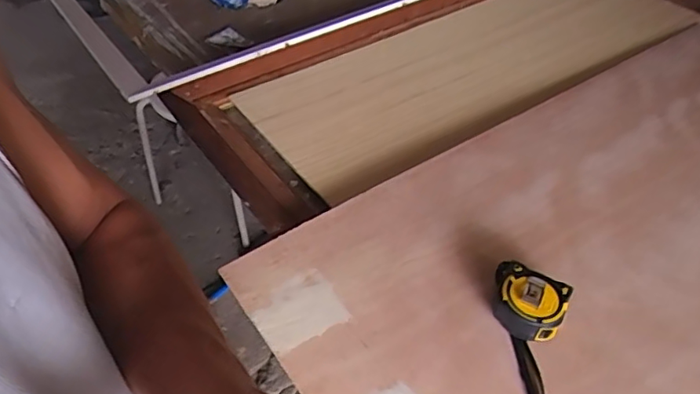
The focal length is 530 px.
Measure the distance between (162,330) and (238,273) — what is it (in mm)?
335

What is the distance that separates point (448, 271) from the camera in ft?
1.937

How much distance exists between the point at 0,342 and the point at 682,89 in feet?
3.190

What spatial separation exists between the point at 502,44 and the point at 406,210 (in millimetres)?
519

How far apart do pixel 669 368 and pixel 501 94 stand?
1.693ft

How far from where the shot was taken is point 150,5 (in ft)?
3.852

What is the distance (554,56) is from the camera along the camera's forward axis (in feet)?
3.108

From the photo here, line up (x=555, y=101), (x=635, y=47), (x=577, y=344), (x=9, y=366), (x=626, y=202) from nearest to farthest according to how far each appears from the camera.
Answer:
1. (x=9, y=366)
2. (x=577, y=344)
3. (x=626, y=202)
4. (x=555, y=101)
5. (x=635, y=47)

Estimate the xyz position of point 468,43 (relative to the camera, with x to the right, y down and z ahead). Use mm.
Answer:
(230, -297, 1020)

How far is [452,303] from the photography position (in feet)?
1.840

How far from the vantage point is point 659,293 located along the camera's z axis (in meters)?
0.565

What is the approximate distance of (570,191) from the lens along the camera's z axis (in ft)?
2.204

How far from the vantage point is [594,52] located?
103.3 centimetres

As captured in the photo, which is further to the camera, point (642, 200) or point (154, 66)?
point (154, 66)

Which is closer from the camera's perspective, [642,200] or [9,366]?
[9,366]

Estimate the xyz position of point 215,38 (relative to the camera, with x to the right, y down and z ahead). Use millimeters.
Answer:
(-269, -316, 1055)

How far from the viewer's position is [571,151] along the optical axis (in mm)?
721

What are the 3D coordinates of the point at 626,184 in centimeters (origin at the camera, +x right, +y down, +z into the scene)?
(35.8, -1.6, 68.2)

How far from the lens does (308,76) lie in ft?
3.105

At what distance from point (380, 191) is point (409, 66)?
36.0 cm

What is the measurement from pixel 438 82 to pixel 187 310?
740mm

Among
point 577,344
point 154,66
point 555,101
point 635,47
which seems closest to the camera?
point 577,344
